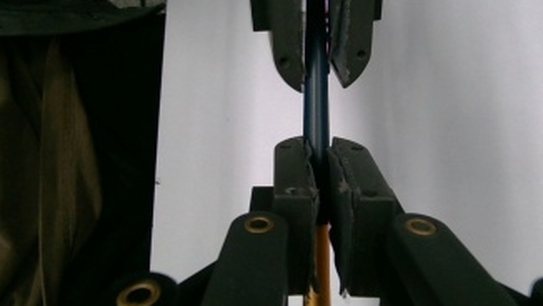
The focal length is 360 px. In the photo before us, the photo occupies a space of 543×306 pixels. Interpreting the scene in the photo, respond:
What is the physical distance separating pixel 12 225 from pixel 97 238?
0.067 metres

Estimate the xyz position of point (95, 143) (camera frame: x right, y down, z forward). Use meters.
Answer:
(-0.159, -0.009, 0.330)

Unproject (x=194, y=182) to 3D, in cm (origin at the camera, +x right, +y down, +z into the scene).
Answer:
(-4.7, 1.8, 22.1)

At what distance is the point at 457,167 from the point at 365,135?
0.057 meters

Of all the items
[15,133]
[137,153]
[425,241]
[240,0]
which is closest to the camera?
[425,241]

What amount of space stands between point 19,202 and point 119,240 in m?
0.082

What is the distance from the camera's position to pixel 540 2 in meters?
0.233

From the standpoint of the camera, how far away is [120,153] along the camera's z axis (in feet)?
1.110

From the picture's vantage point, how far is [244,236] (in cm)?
6.7

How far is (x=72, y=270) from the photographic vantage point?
299 mm

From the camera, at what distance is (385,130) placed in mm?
220

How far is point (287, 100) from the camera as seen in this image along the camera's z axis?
0.750 ft

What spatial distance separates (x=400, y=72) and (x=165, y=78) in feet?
0.501

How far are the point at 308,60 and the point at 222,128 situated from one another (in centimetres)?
13.7

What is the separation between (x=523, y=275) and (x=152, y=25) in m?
0.401

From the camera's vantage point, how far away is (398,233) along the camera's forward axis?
0.219 feet

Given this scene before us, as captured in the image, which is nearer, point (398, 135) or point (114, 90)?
point (398, 135)

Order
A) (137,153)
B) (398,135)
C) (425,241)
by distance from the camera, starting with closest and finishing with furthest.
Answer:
(425,241) → (398,135) → (137,153)

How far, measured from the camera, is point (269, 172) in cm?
21.9

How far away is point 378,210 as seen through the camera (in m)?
0.072

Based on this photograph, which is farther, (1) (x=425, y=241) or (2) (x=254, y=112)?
(2) (x=254, y=112)

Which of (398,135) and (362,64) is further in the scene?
(398,135)

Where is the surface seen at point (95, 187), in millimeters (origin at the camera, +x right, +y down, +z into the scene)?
(-151, 29, 316)
